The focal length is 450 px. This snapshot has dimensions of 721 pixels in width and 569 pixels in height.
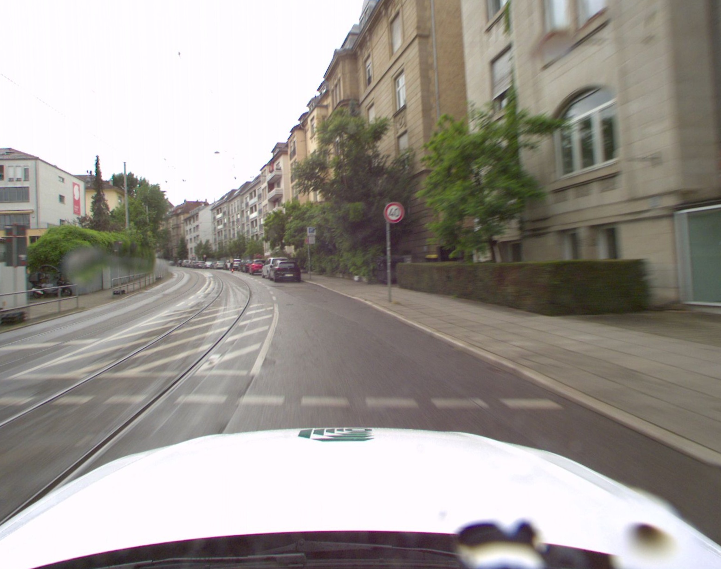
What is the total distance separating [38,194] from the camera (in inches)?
2227

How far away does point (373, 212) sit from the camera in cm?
2279

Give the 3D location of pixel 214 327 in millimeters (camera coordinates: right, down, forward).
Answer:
(-3685, 1049, 11087)

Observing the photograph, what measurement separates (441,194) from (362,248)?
912cm

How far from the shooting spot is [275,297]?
62.9 ft

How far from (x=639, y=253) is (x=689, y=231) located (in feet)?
3.73

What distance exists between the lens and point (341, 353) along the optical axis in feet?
24.9

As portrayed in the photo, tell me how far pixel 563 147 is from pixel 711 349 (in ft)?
27.3

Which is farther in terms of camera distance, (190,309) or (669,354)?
(190,309)

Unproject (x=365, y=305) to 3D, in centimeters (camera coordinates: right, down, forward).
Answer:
(9, 64, 1440)

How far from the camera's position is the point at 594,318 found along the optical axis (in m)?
9.56

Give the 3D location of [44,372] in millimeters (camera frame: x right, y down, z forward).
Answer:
(-5121, 1397, 7013)

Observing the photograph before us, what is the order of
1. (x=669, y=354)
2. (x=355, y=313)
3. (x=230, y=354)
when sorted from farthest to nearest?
1. (x=355, y=313)
2. (x=230, y=354)
3. (x=669, y=354)

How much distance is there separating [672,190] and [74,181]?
78.9 metres

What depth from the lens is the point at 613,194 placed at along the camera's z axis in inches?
437

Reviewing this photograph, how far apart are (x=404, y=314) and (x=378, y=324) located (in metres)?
1.03

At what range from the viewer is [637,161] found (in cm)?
1037

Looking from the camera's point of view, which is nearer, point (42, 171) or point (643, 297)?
point (643, 297)

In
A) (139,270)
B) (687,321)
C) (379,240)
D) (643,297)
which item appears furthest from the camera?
(139,270)

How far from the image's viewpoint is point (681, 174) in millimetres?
9534

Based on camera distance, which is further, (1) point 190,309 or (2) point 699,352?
(1) point 190,309

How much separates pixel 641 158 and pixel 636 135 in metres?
0.54

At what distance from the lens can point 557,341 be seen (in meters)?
7.50
